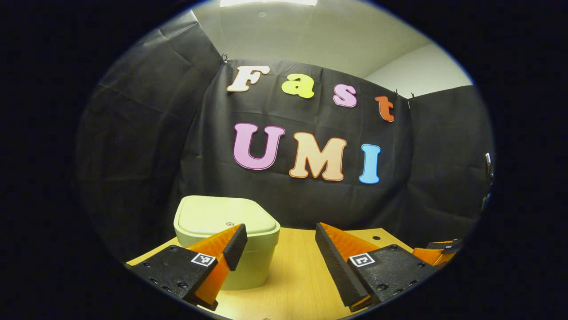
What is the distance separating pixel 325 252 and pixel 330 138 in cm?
75.7

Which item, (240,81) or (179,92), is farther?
(240,81)

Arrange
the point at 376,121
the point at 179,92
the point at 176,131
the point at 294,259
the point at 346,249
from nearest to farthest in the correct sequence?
the point at 346,249
the point at 294,259
the point at 179,92
the point at 176,131
the point at 376,121

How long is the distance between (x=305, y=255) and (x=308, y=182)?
0.45m

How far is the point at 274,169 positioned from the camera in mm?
765

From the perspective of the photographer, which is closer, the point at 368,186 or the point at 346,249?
the point at 346,249

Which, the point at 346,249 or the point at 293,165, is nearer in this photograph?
the point at 346,249

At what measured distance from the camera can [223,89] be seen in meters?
0.78

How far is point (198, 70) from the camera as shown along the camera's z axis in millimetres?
586

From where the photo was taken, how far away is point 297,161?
0.77m

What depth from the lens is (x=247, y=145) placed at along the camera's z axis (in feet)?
2.50

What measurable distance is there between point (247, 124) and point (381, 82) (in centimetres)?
163.0

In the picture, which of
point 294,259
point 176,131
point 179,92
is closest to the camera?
point 294,259

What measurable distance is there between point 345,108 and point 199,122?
3.094 feet

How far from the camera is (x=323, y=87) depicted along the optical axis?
78.8cm

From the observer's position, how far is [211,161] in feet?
2.47

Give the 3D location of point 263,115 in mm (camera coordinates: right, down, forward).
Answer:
(-123, -308, 776)

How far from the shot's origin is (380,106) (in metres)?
0.76

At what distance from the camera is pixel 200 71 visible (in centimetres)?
61.9

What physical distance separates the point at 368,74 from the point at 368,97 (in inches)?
49.09

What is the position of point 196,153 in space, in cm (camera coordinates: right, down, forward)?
(-54.4, -5.7, 74.9)

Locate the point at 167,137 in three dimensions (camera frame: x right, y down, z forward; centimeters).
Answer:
(-64.2, -15.0, 55.7)

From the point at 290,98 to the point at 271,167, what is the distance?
0.49 metres
